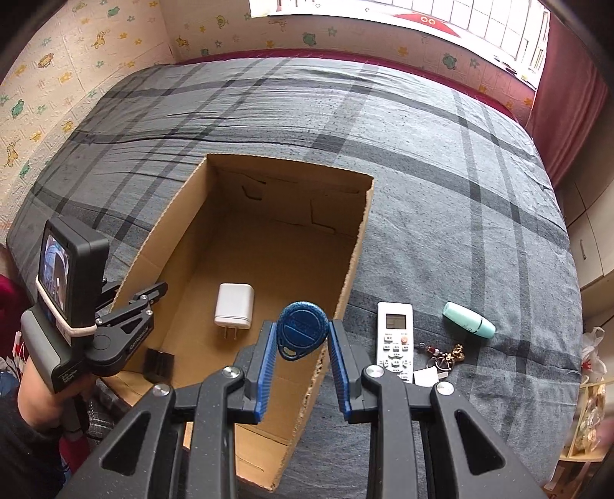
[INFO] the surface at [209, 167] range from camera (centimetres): 27.4
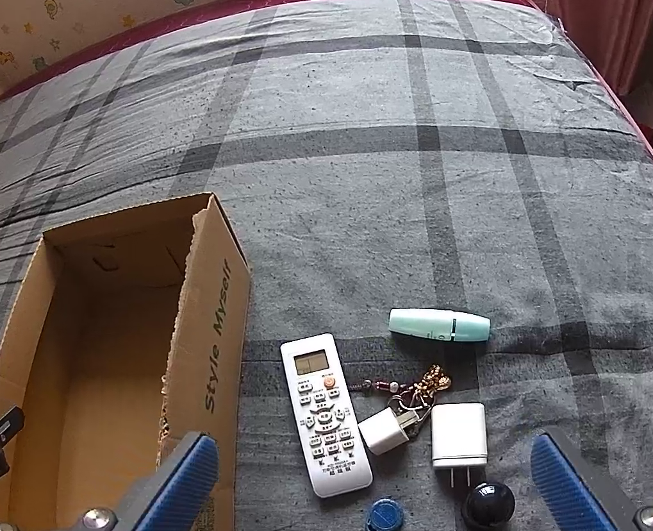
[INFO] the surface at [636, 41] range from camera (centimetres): 79.4
